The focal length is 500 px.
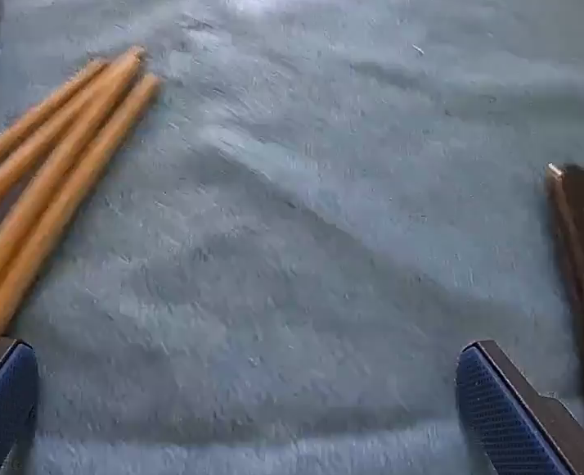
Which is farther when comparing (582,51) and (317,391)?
(582,51)

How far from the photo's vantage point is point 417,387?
121 mm

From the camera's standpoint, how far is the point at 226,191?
0.468 ft

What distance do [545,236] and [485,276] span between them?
0.094 feet

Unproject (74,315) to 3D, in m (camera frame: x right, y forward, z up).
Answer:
(-0.056, 0.120, -0.021)

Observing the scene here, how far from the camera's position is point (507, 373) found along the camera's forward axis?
9.8 centimetres

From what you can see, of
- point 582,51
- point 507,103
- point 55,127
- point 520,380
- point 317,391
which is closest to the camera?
point 520,380

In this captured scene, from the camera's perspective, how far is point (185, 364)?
118 millimetres

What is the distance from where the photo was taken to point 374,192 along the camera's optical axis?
0.484ft

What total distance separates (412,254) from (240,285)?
0.049 m

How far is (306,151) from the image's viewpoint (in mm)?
152

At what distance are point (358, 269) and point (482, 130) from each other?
0.238ft

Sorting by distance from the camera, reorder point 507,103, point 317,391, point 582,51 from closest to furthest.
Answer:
point 317,391 < point 507,103 < point 582,51

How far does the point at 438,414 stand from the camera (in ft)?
0.387

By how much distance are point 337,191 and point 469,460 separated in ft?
0.275

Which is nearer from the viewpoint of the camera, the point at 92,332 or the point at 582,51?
the point at 92,332

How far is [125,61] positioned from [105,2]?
4.5 centimetres

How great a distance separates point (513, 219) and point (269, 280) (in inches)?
3.12

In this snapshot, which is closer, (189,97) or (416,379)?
(416,379)

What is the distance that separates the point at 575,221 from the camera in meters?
0.140

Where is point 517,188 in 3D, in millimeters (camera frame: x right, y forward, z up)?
(75, 154, 15)

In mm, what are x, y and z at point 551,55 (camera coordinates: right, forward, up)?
(117, 191, 78)

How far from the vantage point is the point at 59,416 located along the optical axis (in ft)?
0.353
